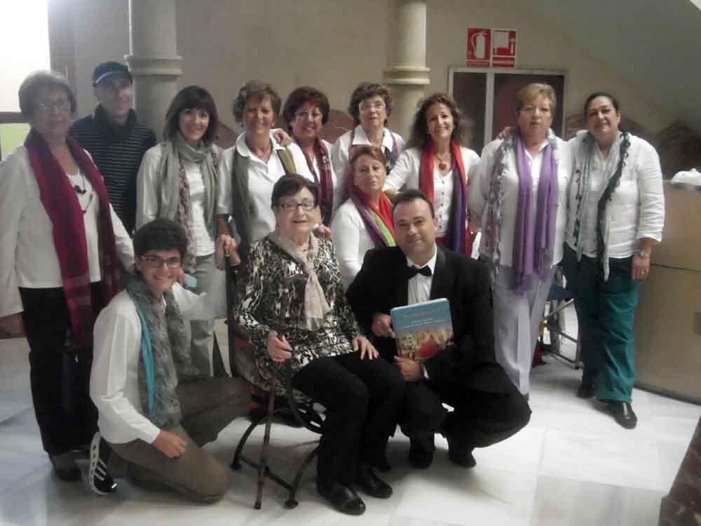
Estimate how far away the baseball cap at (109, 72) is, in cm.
358.6
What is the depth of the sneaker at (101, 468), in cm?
276.1
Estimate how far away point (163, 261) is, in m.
2.494
